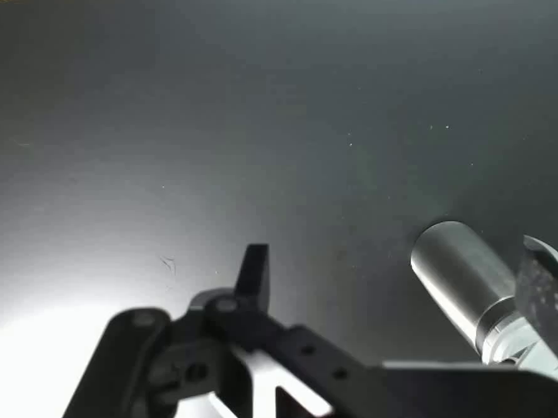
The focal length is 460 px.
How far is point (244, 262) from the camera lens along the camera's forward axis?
0.474 feet

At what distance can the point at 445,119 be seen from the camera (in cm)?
56.3

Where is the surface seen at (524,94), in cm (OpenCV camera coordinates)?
(30.3, -14.2, 55.3)

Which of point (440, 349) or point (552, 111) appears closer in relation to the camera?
point (552, 111)

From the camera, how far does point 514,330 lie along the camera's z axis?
1.248 feet

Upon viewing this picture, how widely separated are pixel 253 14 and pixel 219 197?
22.1 cm

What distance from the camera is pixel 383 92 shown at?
1.815 ft

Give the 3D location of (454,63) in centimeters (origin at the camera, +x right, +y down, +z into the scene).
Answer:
(21.1, -17.5, 54.3)

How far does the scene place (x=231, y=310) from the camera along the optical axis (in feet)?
0.374

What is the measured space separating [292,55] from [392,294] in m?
0.346

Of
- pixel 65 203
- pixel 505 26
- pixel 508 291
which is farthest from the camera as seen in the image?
pixel 65 203

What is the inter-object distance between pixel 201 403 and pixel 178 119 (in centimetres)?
41.5

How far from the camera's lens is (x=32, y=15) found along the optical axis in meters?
0.530

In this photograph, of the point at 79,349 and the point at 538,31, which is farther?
the point at 79,349

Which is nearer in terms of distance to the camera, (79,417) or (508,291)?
(79,417)

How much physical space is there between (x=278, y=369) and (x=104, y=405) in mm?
31

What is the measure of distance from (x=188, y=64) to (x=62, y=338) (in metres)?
0.409

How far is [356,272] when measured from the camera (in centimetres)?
62.5

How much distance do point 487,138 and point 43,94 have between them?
53.6 cm

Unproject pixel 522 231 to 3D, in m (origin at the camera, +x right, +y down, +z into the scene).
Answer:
(0.331, 0.031, 0.609)

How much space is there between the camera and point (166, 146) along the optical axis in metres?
0.572

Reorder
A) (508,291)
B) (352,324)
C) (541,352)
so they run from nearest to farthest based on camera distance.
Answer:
(541,352)
(508,291)
(352,324)

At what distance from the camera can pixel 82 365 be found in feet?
2.182
